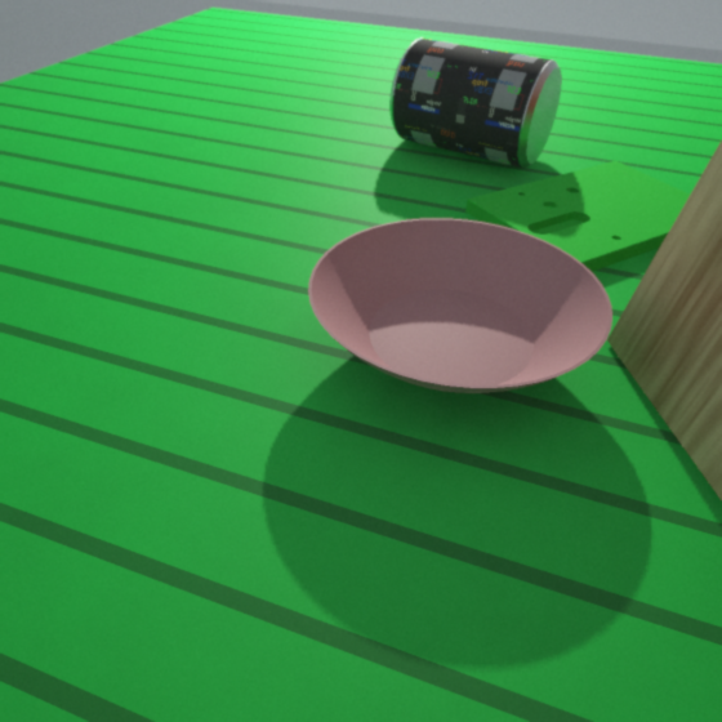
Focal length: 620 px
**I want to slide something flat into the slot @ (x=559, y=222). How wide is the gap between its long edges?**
1.5 cm

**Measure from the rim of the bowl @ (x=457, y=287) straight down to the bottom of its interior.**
2.6 cm

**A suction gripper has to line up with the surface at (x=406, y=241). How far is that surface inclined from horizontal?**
47°

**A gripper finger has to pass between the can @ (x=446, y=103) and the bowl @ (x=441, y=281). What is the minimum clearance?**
13.9 cm

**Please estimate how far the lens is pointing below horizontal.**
40°

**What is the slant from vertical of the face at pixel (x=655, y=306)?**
11°

